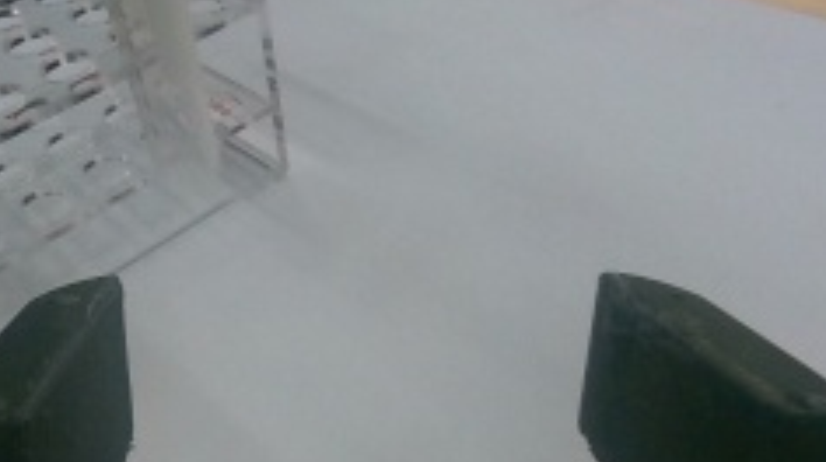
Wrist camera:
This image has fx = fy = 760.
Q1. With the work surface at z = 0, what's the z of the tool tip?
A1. 8.8 cm

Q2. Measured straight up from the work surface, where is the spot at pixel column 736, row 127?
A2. 0.0 cm

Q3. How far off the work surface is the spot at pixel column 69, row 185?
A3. 3.4 cm

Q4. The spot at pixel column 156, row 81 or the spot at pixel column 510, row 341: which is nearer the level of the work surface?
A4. the spot at pixel column 510, row 341

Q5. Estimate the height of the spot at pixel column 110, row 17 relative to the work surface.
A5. 6.8 cm

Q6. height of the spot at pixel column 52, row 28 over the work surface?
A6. 6.8 cm

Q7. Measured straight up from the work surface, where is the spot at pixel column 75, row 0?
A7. 6.9 cm

